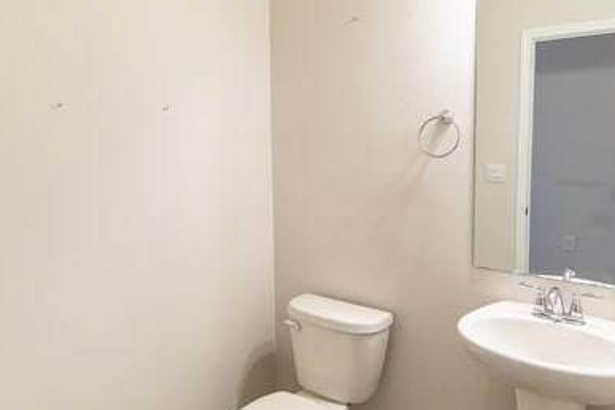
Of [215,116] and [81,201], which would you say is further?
[215,116]

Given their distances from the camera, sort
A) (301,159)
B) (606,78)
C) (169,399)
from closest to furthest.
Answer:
(606,78) < (169,399) < (301,159)

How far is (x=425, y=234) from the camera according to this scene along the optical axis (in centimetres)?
189

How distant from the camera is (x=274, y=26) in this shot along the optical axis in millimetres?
2227

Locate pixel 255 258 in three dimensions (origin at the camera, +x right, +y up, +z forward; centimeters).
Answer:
(-24, -24, 223)

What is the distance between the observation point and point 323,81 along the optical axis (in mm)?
2101

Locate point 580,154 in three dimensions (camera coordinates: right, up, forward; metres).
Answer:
(0.84, 0.15, 1.56)

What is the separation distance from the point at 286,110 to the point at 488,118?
875 mm

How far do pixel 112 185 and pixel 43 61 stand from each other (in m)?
0.41

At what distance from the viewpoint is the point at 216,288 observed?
6.72 feet

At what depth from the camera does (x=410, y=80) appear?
1876mm

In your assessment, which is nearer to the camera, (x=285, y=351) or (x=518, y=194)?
(x=518, y=194)

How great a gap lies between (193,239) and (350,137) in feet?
2.45

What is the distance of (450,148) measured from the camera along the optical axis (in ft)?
5.92

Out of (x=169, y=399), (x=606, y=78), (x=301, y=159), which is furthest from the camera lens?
(x=301, y=159)

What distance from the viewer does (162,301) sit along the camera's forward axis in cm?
183

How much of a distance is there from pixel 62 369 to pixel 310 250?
1.07m

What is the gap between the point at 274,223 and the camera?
2309 mm

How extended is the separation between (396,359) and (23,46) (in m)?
1.68

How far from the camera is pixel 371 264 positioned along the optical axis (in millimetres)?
2028

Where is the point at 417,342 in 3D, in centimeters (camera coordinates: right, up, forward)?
(43, -54, 194)

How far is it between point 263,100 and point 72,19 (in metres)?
0.88
